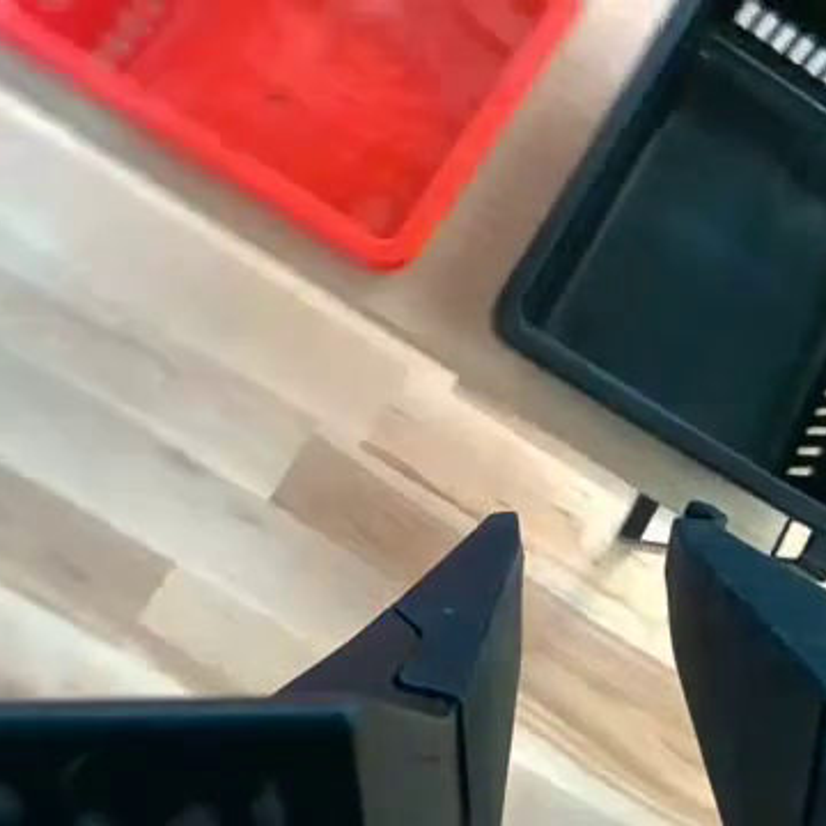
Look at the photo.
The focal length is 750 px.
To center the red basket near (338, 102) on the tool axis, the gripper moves 4.2 in to the left and 2.9 in up.
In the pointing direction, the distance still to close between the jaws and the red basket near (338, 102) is 12.3 in.
